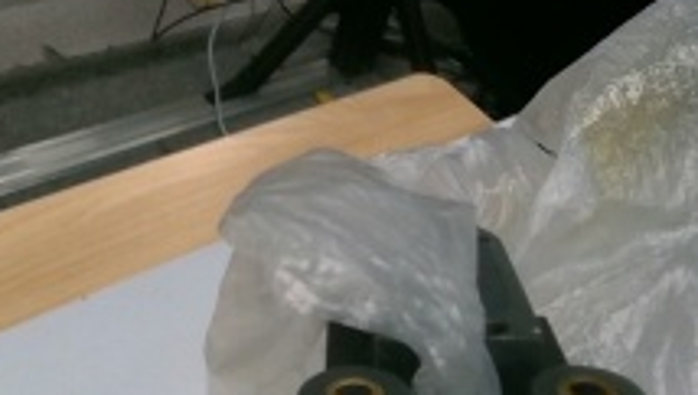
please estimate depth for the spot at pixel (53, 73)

1431 millimetres

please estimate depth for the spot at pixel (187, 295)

412 millimetres

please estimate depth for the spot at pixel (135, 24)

1607 millimetres

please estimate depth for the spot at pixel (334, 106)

605 millimetres

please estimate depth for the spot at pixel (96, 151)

1314 millimetres

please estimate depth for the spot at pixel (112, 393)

359 millimetres

